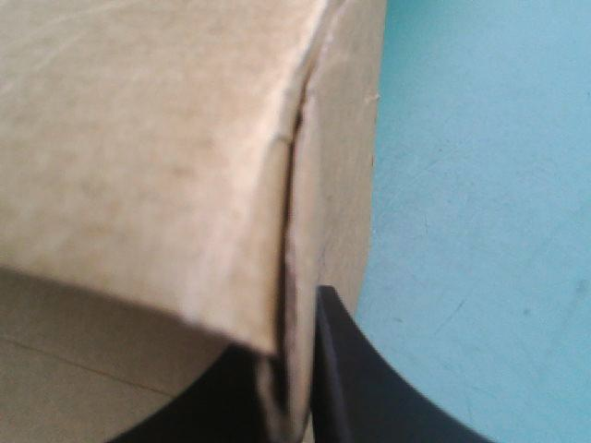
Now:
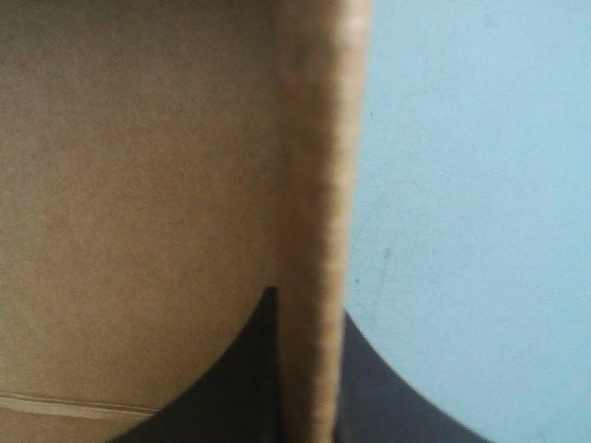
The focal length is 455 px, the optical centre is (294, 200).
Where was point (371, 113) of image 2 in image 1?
[587, 94]
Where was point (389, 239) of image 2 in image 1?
[585, 272]
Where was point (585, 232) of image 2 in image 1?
out of view
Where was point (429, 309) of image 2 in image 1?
out of view
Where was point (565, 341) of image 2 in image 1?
out of view
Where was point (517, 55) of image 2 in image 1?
out of view
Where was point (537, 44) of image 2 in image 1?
out of view
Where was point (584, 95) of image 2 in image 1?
out of view
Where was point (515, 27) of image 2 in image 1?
out of view
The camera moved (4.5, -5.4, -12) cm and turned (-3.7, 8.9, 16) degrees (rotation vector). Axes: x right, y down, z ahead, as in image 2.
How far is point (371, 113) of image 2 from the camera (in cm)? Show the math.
Same point in image 1: (587, 94)
Lens distortion: small
With the camera's turn undone = (587, 94) rotated by (3.7, -8.9, -16) degrees = (460, 9)
Disparity in y = 9 − 113 = -104 px
Pixels from centre = 9 − 200 = -191 px
Depth = (focal length × move down − pixels from centre × move ahead) / disparity = (455 × (-5.4) − (-191) × (-12)) / (-104) = (-2457 − 2292) / (-104) = -4749 / (-104) = 45.7 cm
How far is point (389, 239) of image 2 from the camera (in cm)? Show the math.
Same point in image 1: (585, 272)
Lens distortion: small
With the camera's turn undone = (585, 272) rotated by (3.7, -8.9, -16) degrees = (498, 171)
Disparity in x = 498 − 389 = 109 px
Pixels from centre = 498 − 294 = 204 px
Depth = (focal length × move right − pixels from centre × move ahead) / disparity = (455 × 4.5 − 204 × (-12)) / 109 = (2047.5 − (-2448)) / 109 = 4495.5 / 109 = 41.2 cm
